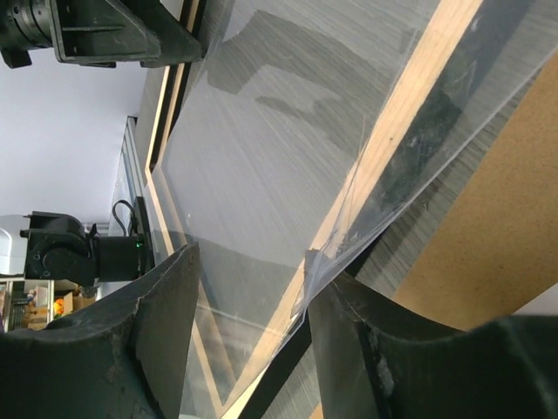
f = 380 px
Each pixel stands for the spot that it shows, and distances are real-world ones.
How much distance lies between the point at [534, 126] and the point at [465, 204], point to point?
3.1 cm

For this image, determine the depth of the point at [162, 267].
11.5 cm

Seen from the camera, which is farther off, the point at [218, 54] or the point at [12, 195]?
the point at [12, 195]

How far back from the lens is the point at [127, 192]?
66.9 cm

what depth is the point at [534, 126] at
11.7 cm

